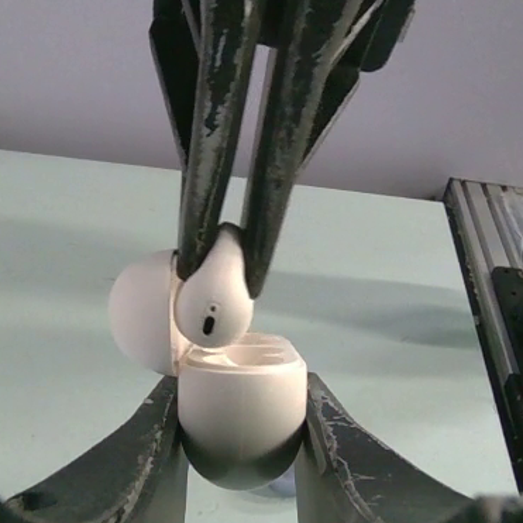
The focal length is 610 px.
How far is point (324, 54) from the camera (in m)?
0.105
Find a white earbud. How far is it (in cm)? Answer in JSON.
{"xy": [213, 303], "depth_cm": 11.0}
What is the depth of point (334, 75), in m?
0.156
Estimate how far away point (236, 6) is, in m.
0.102
